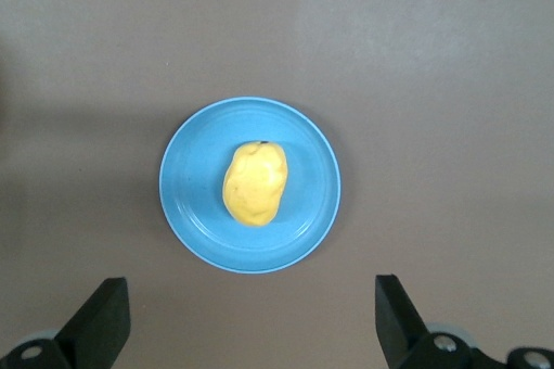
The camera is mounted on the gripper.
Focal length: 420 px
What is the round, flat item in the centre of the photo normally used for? It is normally used for serving or holding food.
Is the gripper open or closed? The gripper is open.
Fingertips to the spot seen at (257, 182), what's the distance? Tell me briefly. 0.261 m in a straight line.
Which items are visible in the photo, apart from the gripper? A blue plate and a yellow, lumpy object.
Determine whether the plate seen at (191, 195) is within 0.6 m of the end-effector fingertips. yes
